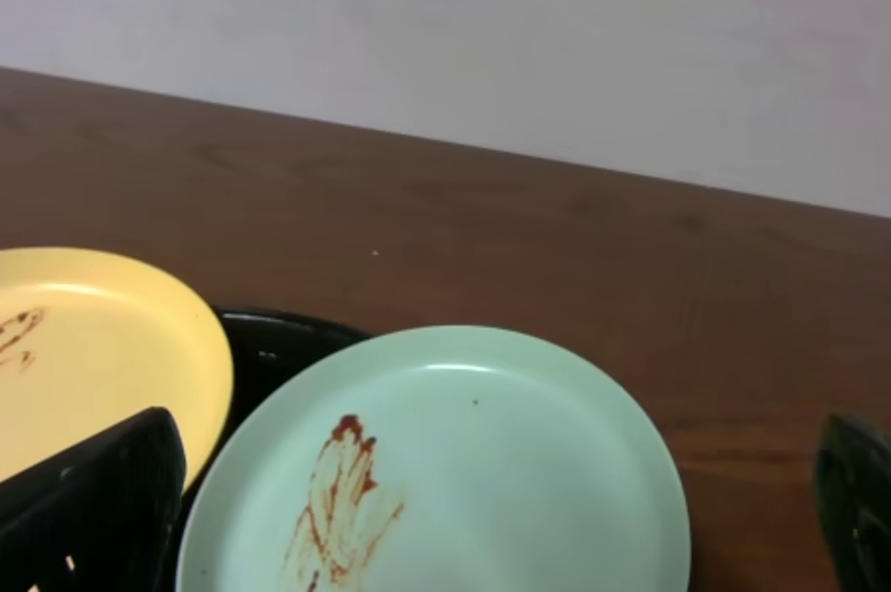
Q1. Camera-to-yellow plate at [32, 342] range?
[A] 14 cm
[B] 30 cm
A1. B

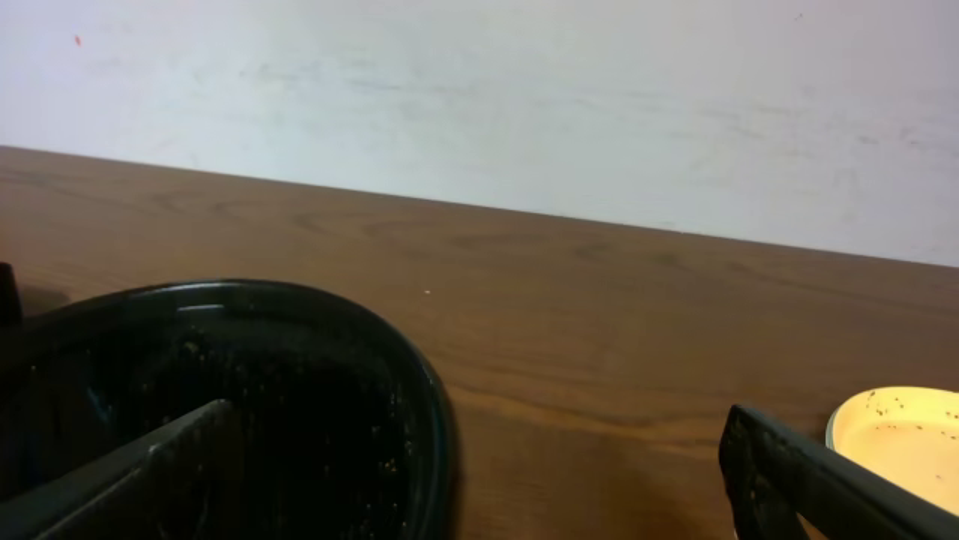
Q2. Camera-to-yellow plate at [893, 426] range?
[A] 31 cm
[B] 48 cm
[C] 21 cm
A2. A

